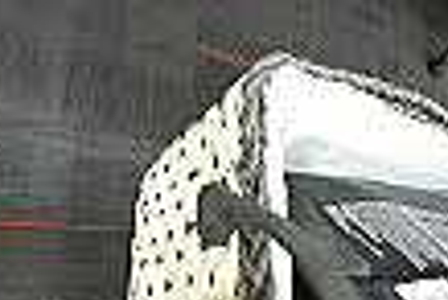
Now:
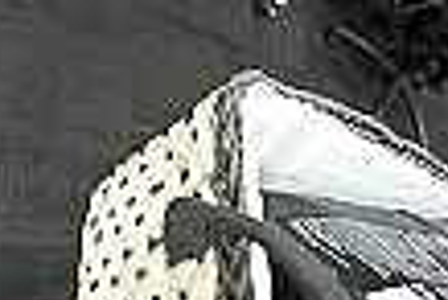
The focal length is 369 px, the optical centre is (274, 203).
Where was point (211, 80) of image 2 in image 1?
[279, 2]
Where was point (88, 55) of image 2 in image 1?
out of view
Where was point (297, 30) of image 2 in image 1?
out of view
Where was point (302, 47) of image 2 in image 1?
out of view
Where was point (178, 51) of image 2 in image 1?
out of view
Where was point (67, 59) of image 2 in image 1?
out of view
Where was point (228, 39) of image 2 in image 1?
out of view
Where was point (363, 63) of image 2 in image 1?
out of view
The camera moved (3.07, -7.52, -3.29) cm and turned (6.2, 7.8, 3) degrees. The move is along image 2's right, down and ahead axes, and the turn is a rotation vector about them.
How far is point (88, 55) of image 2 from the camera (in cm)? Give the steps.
Same point in image 1: out of view, so can't triangulate
Depth ~ 86.9 cm
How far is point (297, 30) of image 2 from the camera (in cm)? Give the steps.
Same point in image 1: out of view, so can't triangulate
Depth ~ 140.1 cm
